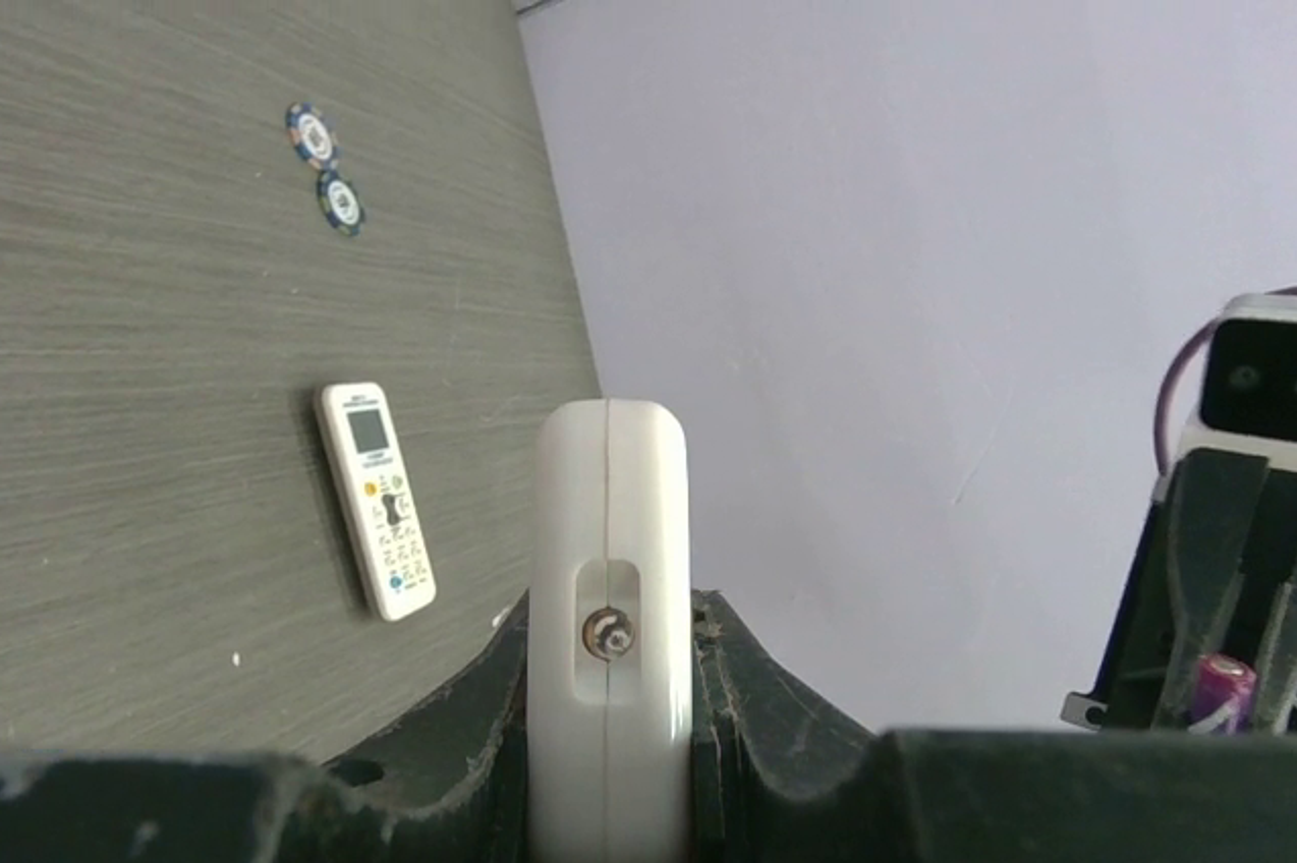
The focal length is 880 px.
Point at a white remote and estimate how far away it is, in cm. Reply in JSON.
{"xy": [377, 503], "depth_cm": 48.0}
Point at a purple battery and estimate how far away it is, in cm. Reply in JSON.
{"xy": [1224, 693], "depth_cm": 18.8}
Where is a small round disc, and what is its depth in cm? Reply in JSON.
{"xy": [306, 127], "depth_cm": 52.2}
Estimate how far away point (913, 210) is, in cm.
80.5
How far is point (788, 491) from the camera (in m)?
0.867
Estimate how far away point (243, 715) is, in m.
0.396
